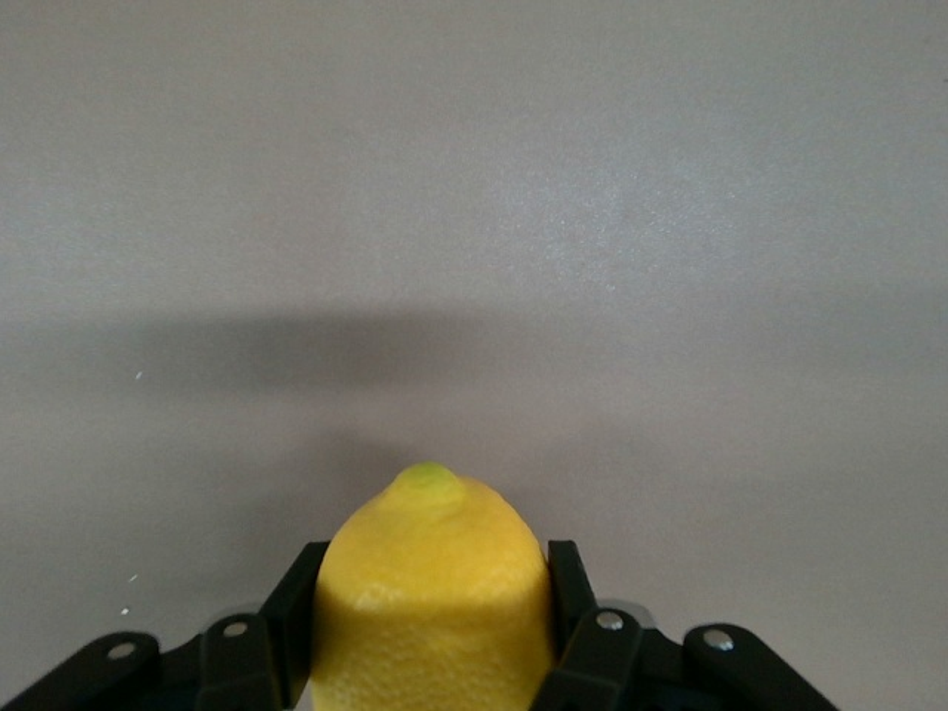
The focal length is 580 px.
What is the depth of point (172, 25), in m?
0.20
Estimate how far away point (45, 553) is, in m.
0.23
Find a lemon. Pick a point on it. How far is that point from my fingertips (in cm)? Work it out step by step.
Where the fingertips would meet: at (440, 566), depth: about 16.4 cm
Lemon: at (433, 618), depth: about 12.2 cm
Ahead = object depth - fingertip depth = 12.2 - 16.4 = -4.2 cm
Right of the fingertips: about 0.1 cm
Down from the fingertips: about -0.4 cm
Total distance = sqrt(ahead^2 + right^2 + down^2) = sqrt((-4.2)^2 + 0.1^2 + (-0.4)^2) = 4.2 cm
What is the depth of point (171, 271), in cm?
21.4
